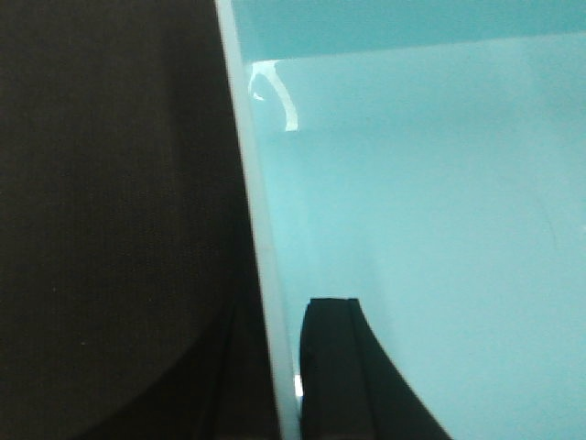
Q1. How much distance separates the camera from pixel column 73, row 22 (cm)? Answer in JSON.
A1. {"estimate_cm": 29.0}

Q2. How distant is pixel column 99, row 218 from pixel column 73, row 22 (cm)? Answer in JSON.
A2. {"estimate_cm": 13.4}

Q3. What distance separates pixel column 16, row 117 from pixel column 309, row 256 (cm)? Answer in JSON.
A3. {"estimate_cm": 18.5}

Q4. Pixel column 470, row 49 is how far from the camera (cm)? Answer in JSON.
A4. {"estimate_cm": 24.2}

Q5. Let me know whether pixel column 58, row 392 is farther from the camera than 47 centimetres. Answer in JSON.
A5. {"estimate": false}

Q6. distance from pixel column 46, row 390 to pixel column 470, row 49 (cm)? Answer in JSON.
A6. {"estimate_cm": 27.0}

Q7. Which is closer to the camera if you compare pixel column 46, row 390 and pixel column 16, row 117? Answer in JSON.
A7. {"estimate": "pixel column 46, row 390"}

